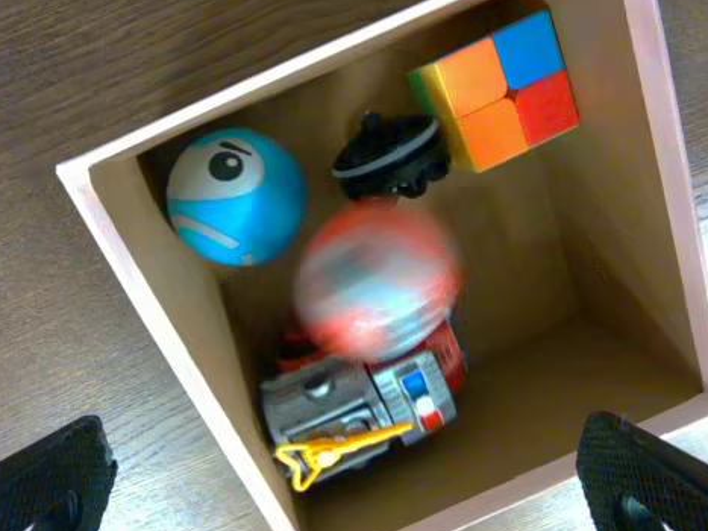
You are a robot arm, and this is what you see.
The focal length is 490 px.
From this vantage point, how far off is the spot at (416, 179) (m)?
0.217 metres, roughly.
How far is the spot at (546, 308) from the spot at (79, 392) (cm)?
Looks like 27.0 centimetres.
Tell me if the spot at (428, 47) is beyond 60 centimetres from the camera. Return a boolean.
false
